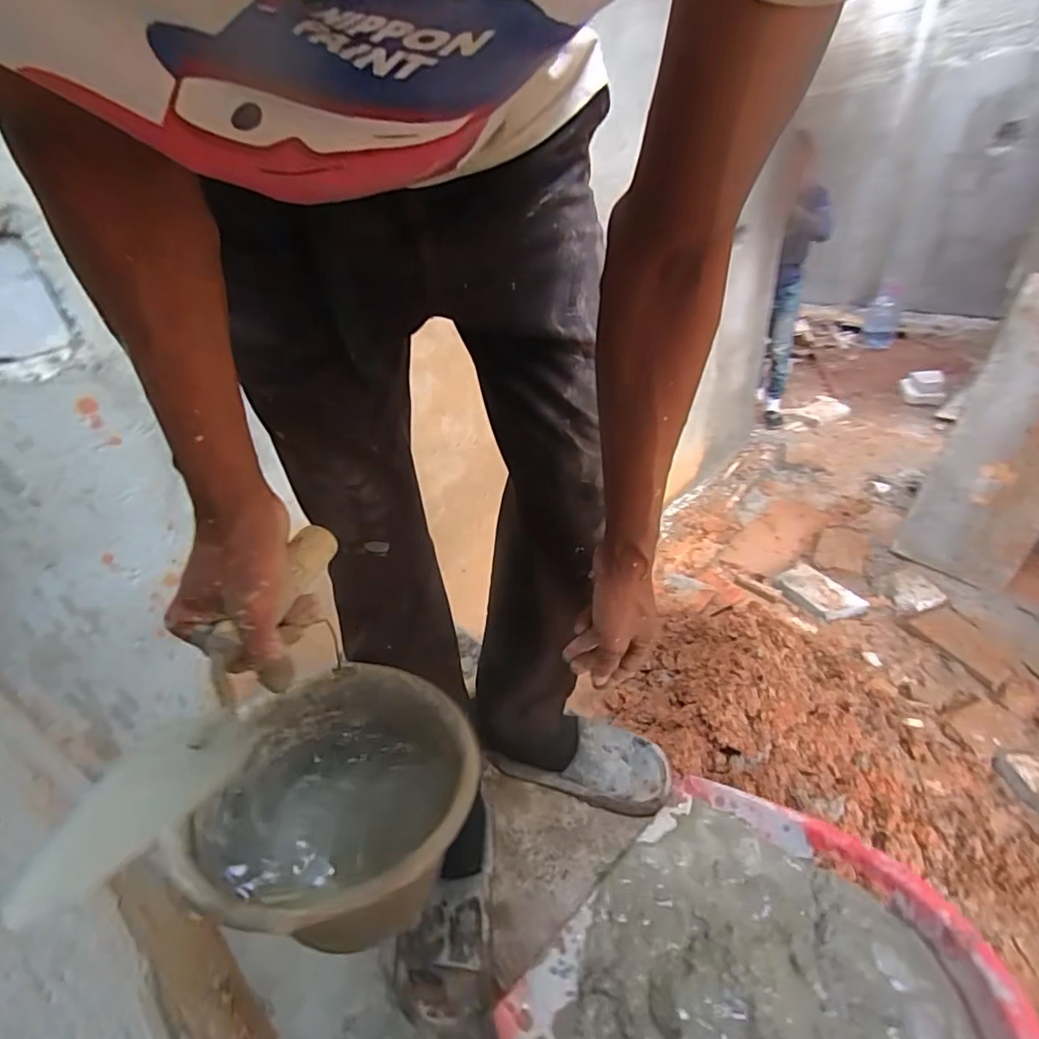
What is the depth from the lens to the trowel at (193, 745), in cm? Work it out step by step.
Opposite edges: (328, 531), (15, 930)
Real size across the line of sight ≈ 34.0 cm
Size in the image = sqrt((328 - 15)^2 + (930 - 531)^2) = 507 px
Focal length ≈ 550 px
Depth = focal length * real size / size in the image = 550 * 34.0 / 507 = 36.9 cm
